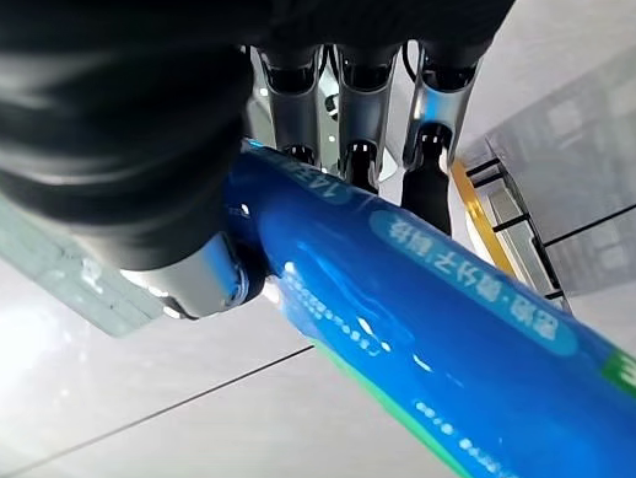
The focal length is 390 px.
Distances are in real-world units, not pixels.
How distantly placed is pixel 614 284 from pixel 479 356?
618 millimetres

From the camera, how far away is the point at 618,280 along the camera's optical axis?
1.797 feet

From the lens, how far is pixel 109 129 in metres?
0.057

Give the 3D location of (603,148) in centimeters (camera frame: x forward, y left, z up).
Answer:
(44.7, -33.3, 10.6)

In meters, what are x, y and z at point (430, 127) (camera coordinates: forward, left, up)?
(0.142, -0.041, 0.041)

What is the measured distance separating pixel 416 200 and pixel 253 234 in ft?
0.208

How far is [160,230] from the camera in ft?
0.261

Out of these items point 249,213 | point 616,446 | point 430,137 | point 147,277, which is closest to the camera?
point 616,446

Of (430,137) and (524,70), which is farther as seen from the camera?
(524,70)

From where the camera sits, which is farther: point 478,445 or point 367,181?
point 367,181

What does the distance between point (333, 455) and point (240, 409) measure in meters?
0.244

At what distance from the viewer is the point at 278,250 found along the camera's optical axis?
11.3cm

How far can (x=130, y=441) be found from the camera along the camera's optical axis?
957 mm

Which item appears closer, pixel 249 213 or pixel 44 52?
pixel 44 52

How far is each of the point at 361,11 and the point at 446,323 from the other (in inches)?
2.68

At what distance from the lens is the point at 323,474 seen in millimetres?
933

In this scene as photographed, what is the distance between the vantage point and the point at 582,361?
0.080 meters

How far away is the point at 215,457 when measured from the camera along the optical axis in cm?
95.2

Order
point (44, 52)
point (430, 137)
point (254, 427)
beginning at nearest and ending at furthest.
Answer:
1. point (44, 52)
2. point (430, 137)
3. point (254, 427)

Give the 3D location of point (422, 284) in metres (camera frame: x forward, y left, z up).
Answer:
(0.092, -0.025, -0.011)

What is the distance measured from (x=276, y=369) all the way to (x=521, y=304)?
2.426 feet

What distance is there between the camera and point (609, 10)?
372mm

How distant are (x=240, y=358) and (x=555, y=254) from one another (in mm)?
591
